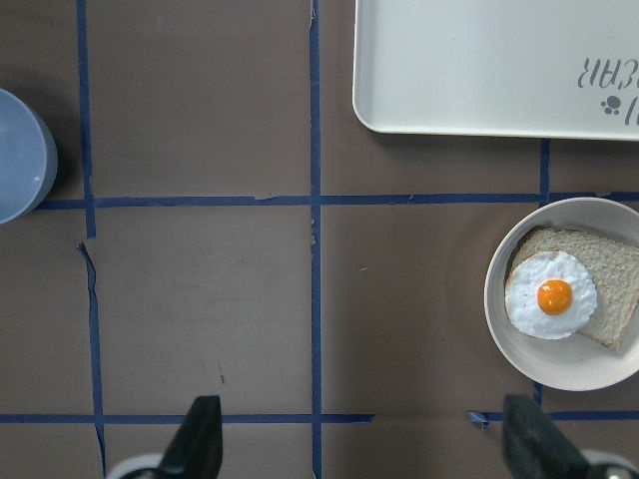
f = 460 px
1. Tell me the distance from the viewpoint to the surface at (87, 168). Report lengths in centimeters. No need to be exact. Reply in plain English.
Relative to the camera, the surface at (87, 168) sits at a depth of 49 cm.
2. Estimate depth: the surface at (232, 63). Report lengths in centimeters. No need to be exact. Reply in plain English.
Looking through the camera, the surface at (232, 63) is about 48 cm away.
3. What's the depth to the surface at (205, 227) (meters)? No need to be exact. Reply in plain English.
The surface at (205, 227) appears at a camera distance of 0.50 m.
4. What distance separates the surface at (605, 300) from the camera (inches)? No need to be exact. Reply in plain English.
Along the camera's viewing axis, the surface at (605, 300) is 19 in out.
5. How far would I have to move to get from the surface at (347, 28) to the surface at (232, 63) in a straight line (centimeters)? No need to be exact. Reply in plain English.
From the surface at (347, 28) to the surface at (232, 63) it is 13 cm.
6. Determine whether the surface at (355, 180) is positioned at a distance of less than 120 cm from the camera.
yes
